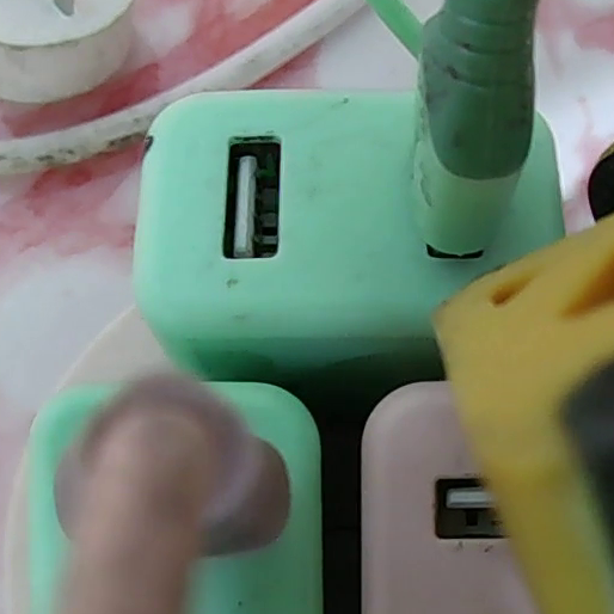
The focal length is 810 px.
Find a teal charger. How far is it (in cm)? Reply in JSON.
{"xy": [284, 264], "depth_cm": 6.7}
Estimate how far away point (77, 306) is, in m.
0.146
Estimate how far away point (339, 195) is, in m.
0.068
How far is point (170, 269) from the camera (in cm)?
6.7
